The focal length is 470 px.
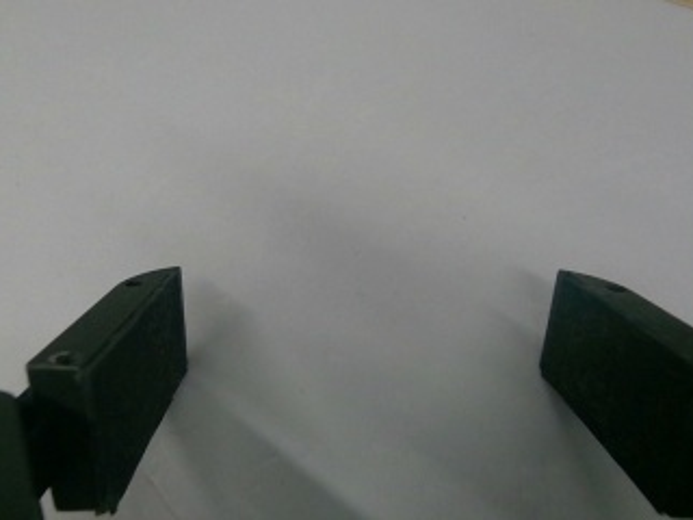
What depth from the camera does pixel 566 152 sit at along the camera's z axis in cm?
13.5

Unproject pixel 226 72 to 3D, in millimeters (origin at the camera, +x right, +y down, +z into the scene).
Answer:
(-38, -59, 146)

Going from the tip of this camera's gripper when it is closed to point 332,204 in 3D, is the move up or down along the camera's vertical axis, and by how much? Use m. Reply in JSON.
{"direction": "up", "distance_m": 0.021}

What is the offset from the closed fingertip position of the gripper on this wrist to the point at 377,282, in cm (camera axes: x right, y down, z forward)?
(0.5, -0.1, 0.0)

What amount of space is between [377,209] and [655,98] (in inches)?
3.77

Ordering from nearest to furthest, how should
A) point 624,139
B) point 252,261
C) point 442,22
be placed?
point 252,261 → point 624,139 → point 442,22

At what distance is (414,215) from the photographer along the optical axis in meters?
0.122

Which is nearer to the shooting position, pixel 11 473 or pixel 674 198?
pixel 11 473

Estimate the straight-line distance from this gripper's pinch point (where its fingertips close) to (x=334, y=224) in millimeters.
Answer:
18

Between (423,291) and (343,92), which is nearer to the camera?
(423,291)

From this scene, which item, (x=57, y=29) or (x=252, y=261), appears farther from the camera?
(x=57, y=29)

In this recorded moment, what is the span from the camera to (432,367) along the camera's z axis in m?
0.103

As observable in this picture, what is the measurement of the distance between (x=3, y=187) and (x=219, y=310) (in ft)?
0.236

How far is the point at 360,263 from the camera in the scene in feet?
0.376

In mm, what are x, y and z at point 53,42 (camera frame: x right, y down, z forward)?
(-98, -73, 150)

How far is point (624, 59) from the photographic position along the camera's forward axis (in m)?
0.156

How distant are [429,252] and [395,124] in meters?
0.043

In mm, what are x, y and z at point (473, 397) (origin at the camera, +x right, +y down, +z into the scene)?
(26, 29, 100)

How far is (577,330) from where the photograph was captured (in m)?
0.081

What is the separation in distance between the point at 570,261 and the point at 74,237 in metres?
0.123

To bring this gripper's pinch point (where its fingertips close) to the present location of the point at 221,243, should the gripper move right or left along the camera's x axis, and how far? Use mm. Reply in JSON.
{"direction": "left", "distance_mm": 33}

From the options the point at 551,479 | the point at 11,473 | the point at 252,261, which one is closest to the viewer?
the point at 11,473

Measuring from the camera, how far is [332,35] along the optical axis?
0.514 ft

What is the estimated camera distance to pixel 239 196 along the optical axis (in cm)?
12.3

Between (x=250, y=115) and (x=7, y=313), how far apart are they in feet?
0.267

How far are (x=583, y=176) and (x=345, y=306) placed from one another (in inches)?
2.99

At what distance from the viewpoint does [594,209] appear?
0.413 ft
